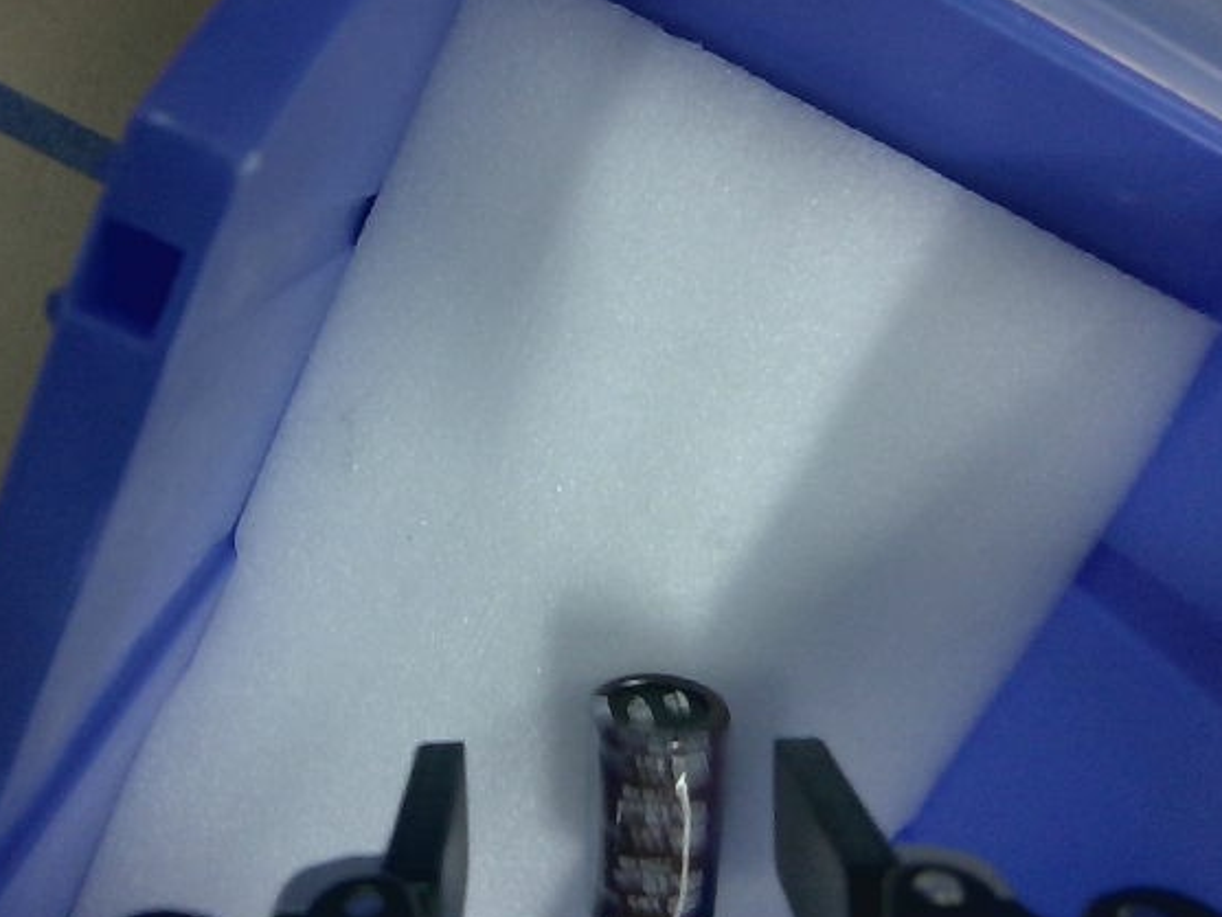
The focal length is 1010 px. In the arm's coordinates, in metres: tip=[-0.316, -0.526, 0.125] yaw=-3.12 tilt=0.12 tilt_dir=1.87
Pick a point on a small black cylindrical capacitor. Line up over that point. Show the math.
Small black cylindrical capacitor: pixel (659, 806)
Going straight down, the gripper lands at: (583, 597)
Error right in the picture: about 0.014 m
Error up in the picture: about -0.035 m
Picture right, in the arm's axes = (cos(yaw), sin(yaw)) = (cos(-3.12), sin(-3.12)) = (-1.000, -0.022)
Picture up, in the arm's axes = (-sin(yaw), cos(yaw)) = (0.022, -1.000)
Move = error right * picture right + error up * picture up = 0.014 * (-1.000, -0.022) + (-0.035) * (0.022, -1.000) = (-0.015, 0.035) m
Target = tip + move = (-0.316, -0.526) + (-0.015, 0.035) = (-0.331, -0.491) m
Length of the move = sqrt((-0.015)^2 + 0.035^2) = 0.038 m
Lined up before the move (within 0.02 m)? 0.038 >= 0.02, so no
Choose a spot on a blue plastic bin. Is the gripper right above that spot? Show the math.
Blue plastic bin: pixel (185, 266)
Going straight down, the gripper lands at: (583, 597)
Error right in the picture: about -0.056 m
Error up in the picture: about 0.084 m
Picture right, in the arm's axes = (cos(yaw), sin(yaw)) = (cos(-3.12), sin(-3.12)) = (-1.000, -0.022)
Picture up, in the arm's axes = (-sin(yaw), cos(yaw)) = (0.022, -1.000)
Move = error right * picture right + error up * picture up = -0.056 * (-1.000, -0.022) + 0.084 * (0.022, -1.000) = (0.058, -0.083) m
Target = tip + move = (-0.316, -0.526) + (0.058, -0.083) = (-0.258, -0.609) m
Length of the move = sqrt(0.058^2 + (-0.083)^2) = 0.101 m
Lined up (within 0.02 m)? 0.101 >= 0.02, so no
